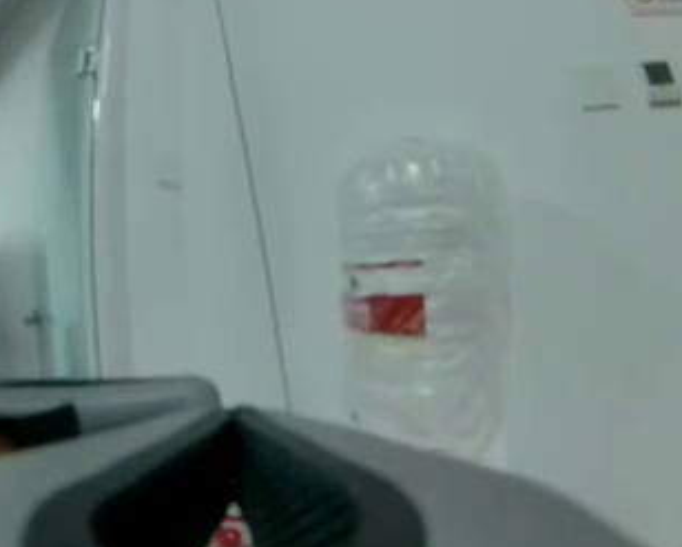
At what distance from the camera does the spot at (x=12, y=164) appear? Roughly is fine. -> I'd estimate 49in.
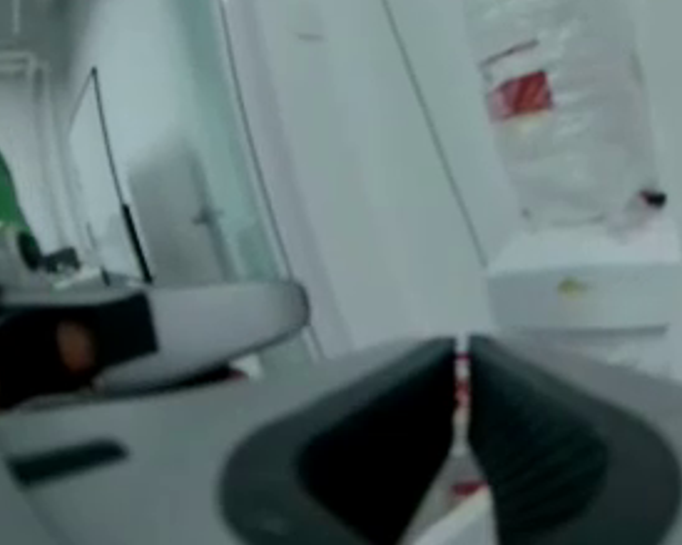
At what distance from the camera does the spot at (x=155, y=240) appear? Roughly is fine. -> I'd estimate 95in.
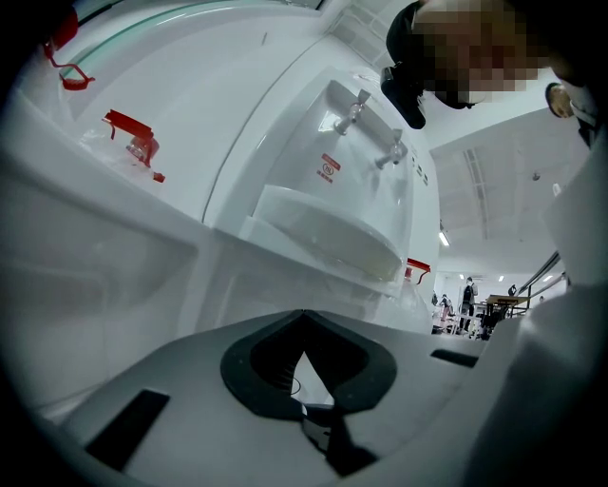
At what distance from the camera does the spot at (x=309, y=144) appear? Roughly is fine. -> I'd estimate 7in.
